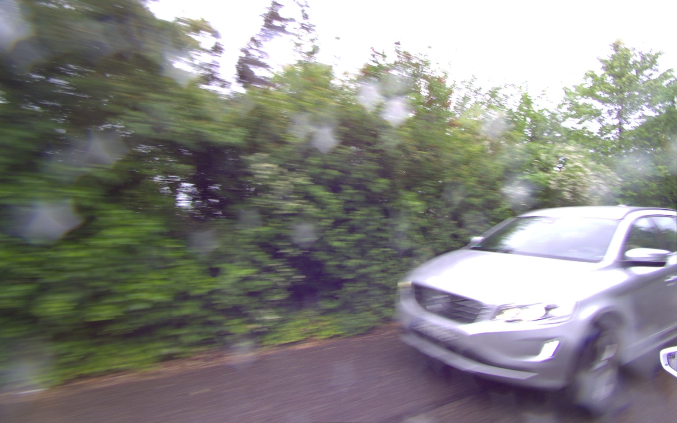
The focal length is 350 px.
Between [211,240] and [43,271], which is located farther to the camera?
[211,240]

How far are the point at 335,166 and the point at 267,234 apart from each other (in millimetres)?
1291

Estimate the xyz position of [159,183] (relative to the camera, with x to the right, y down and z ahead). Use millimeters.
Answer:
(-1889, -302, 3611)

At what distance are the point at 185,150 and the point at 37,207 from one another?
1318mm

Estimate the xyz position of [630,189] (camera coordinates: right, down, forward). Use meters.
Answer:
(8.01, -0.66, 9.60)

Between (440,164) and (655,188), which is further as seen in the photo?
(655,188)

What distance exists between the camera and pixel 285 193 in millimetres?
4282

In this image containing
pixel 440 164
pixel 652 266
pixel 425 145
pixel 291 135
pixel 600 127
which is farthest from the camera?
pixel 600 127

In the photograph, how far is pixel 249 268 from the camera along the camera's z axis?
4114 mm

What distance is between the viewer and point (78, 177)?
329cm

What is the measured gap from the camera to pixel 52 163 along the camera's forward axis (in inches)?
132

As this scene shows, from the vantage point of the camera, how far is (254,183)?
4.45 meters

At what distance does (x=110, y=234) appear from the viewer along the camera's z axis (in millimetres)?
3401

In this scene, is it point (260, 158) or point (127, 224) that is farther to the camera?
point (260, 158)

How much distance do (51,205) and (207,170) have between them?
6.54 feet

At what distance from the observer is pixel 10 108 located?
3691 mm

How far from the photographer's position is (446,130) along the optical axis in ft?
19.8

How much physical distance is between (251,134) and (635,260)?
169 inches

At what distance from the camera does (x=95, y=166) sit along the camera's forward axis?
3728 millimetres

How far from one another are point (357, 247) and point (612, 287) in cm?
281

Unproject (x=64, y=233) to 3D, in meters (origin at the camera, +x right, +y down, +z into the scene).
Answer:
(-2.67, 0.18, 3.36)

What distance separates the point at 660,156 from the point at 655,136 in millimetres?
1914

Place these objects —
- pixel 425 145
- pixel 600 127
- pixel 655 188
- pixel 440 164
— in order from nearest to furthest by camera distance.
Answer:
pixel 425 145 → pixel 440 164 → pixel 655 188 → pixel 600 127
